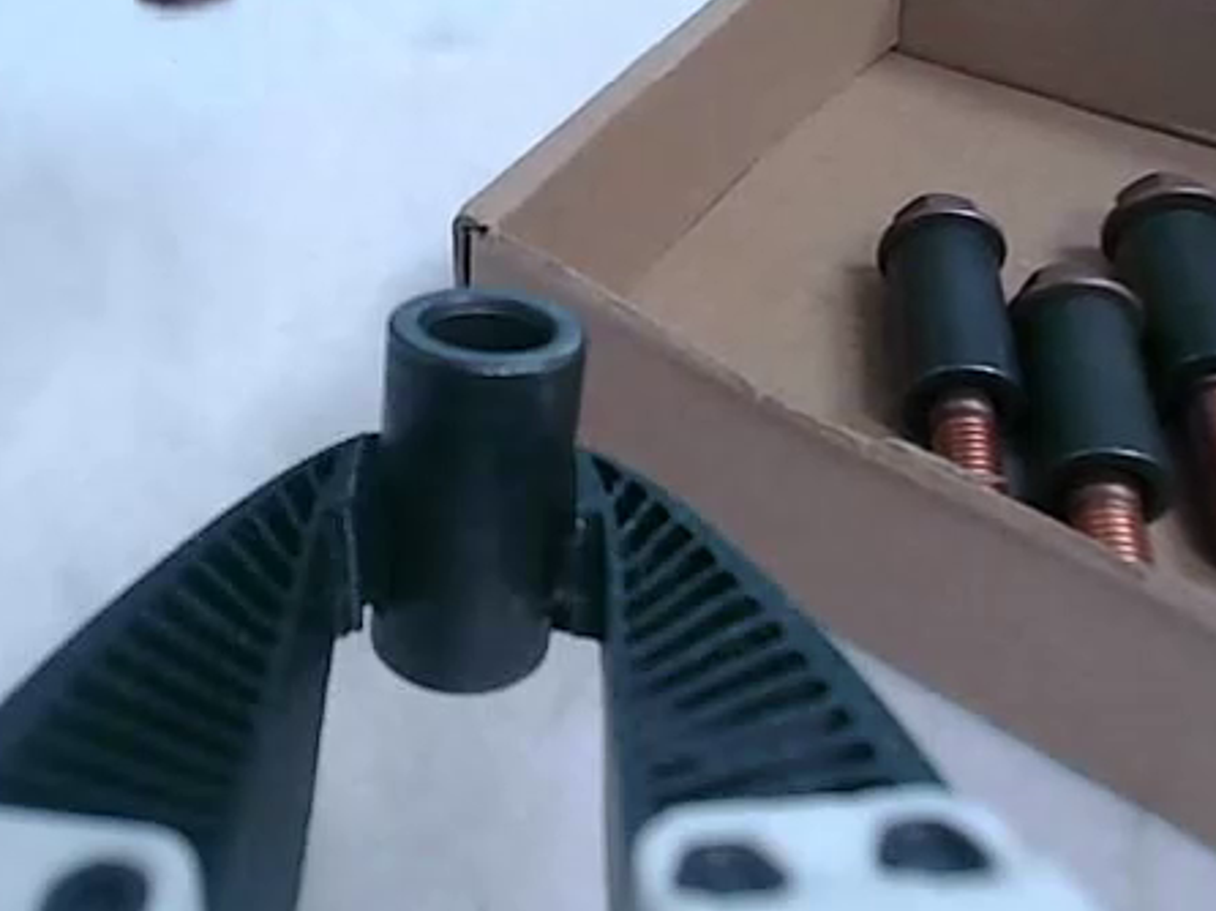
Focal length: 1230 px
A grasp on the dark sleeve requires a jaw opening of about 0.9 inches.
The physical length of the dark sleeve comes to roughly 1.6 inches.
